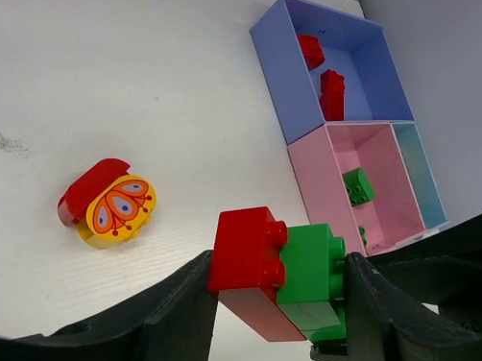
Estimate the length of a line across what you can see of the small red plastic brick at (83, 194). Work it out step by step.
Real size ≈ 6.3 cm
Opposite edges: (60, 219), (117, 159)
Apparent size = √((117 - 60)² + (219 - 159)²) = 83 px
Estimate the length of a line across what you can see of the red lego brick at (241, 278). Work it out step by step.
Real size ≈ 2.5 cm
Opposite edges: (209, 284), (284, 272)
Apparent size = √((284 - 209)² + (284 - 272)²) = 76 px
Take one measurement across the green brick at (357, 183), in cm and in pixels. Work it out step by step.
Real size ≈ 4.6 cm
Opposite edges: (353, 170), (364, 202)
Apparent size = √((364 - 353)² + (202 - 170)²) = 34 px
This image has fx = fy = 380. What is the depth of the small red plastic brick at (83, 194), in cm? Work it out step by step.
Distance from the camera = focal length · real size / apparent size = 380 · 6.3 / 83 = 28.8 cm
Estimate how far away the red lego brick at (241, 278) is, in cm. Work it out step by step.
Distance from the camera = focal length · real size / apparent size = 380 · 2.5 / 76 = 12.5 cm
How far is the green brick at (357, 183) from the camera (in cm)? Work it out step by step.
Distance from the camera = focal length · real size / apparent size = 380 · 4.6 / 34 = 51.4 cm
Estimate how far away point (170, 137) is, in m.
0.379
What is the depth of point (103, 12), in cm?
36.4
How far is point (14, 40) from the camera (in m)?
0.307
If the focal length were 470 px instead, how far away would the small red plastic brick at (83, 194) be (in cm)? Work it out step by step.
Distance from the camera = focal length · real size / apparent size = 470 · 6.3 / 83 = 35.7 cm
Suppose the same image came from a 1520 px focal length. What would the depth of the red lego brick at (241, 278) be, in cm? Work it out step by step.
Distance from the camera = focal length · real size / apparent size = 1520 · 2.5 / 76 = 50.0 cm
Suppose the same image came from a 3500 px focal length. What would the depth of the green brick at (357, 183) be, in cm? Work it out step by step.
Distance from the camera = focal length · real size / apparent size = 3500 · 4.6 / 34 = 473.5 cm
